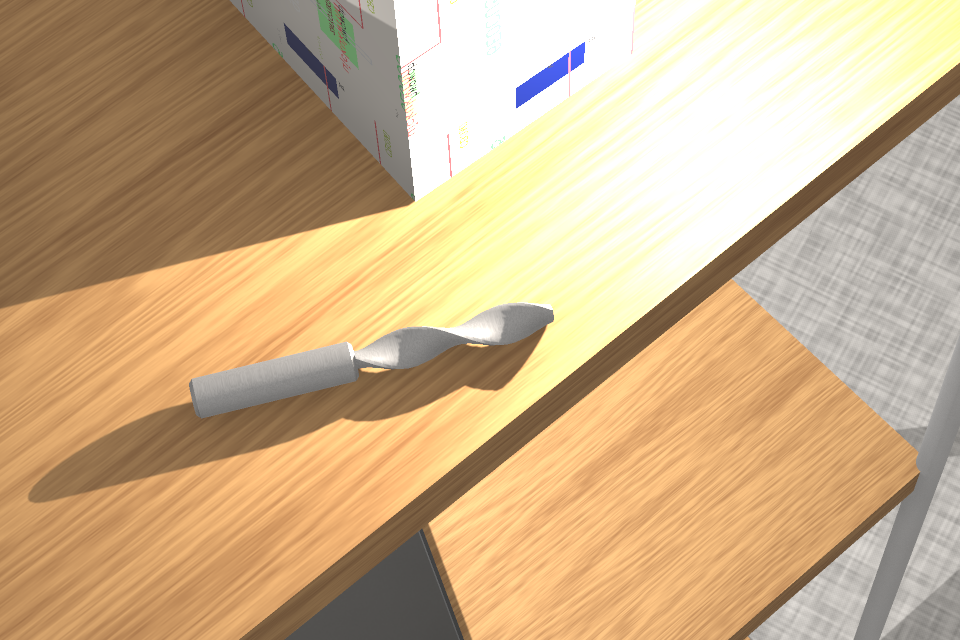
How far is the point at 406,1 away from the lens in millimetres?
440

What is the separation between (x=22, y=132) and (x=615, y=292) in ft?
0.48

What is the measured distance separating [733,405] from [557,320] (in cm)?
34.7

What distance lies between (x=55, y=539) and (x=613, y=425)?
383 millimetres

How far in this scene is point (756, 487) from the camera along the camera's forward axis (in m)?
0.81

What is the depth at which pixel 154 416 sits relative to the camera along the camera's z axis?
48.1 cm

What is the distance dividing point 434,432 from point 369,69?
80mm

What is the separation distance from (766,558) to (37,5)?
37.5 cm

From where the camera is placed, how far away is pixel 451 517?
0.81m

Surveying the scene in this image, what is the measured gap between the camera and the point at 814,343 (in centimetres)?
121.0

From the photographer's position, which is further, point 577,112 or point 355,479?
point 577,112

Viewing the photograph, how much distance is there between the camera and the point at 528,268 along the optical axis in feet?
1.63

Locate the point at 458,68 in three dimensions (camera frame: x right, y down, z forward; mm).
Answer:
(-5, -55, 473)

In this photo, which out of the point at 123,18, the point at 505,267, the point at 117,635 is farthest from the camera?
the point at 123,18

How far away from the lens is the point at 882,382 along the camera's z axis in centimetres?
119.8

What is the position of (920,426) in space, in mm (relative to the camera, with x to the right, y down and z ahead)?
(239, 58, 1184)

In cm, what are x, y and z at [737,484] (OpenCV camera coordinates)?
(9.6, 6.1, 81.1)

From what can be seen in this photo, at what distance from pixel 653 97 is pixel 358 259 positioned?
8.1 cm

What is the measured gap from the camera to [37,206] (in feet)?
1.67

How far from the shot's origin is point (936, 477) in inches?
31.98

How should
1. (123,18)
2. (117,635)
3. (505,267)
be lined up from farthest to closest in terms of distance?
(123,18) → (505,267) → (117,635)

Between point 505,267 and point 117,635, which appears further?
point 505,267

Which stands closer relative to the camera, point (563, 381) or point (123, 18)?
point (563, 381)
